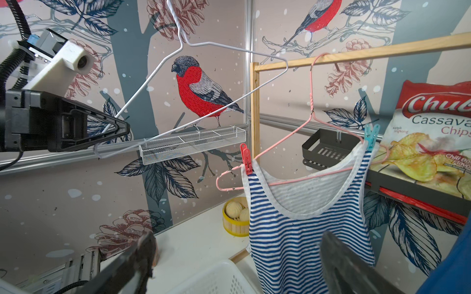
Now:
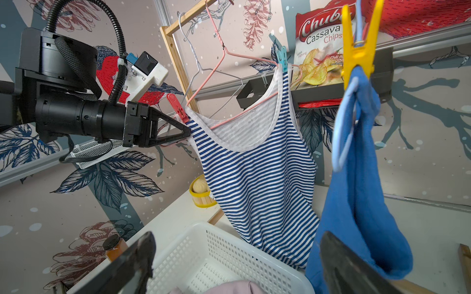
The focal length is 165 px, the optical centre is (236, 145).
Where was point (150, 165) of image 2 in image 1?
[194, 170]
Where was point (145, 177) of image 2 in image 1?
[187, 180]
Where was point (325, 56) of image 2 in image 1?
[439, 150]
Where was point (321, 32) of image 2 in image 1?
[440, 118]
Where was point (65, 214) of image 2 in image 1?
[119, 193]
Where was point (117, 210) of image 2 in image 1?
[157, 203]
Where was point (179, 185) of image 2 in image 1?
[212, 196]
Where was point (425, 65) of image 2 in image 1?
out of view
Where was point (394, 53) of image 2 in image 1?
out of view
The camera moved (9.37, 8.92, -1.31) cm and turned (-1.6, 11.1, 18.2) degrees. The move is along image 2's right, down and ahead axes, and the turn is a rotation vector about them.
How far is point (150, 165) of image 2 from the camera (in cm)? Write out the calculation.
In image 1: (194, 170)
Lens distortion: small
Corrected for the turn = (194, 170) rotated by (1.6, -11.1, -18.2) degrees = (169, 185)
Disparity in y = 185 - 165 = 20 px
Pixels from centre = 185 - 145 = 40 px
Depth = (focal length × move down - pixels from centre × move ahead) / disparity = (165 × 8.92 - 40 × (-1.31)) / 20 = (1471.8 - (-52.4)) / 20 = 1524.2 / 20 = 76.2 cm
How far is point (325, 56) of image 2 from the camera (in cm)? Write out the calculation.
In image 1: (439, 150)
Lens distortion: small, but non-square pixels can throw off triangulation
Depth by eye ≈ 40.7 cm
